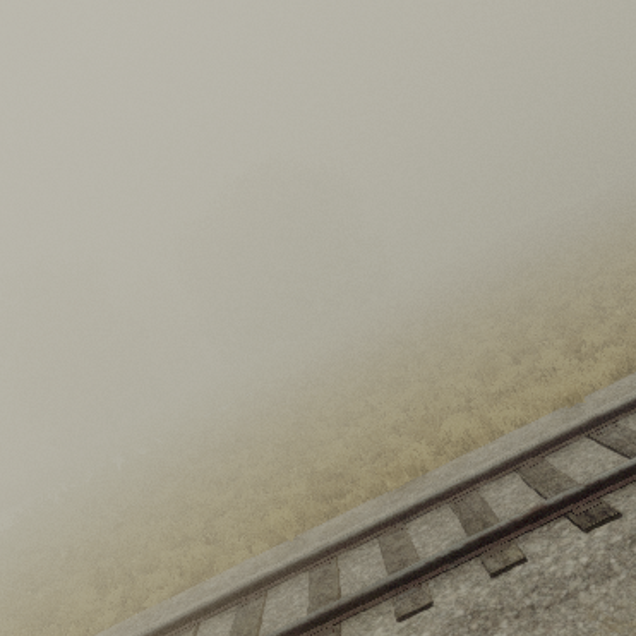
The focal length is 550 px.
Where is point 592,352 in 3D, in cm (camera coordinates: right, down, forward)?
(607, 78, 1192)

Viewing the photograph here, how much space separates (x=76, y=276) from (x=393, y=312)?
32614 mm

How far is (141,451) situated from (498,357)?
30071 mm

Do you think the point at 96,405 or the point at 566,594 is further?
the point at 96,405

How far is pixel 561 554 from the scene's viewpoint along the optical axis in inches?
212

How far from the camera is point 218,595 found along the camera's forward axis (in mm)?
8276

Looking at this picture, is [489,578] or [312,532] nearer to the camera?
[489,578]

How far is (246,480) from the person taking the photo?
1488 cm

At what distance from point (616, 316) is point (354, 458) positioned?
719 centimetres

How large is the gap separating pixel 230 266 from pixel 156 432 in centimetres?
2057

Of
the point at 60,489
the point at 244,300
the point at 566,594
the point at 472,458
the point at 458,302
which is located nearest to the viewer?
the point at 566,594

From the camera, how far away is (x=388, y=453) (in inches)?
460

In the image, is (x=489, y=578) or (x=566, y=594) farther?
(x=489, y=578)

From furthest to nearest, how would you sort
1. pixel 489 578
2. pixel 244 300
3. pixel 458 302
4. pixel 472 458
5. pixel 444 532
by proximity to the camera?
pixel 244 300
pixel 458 302
pixel 472 458
pixel 444 532
pixel 489 578
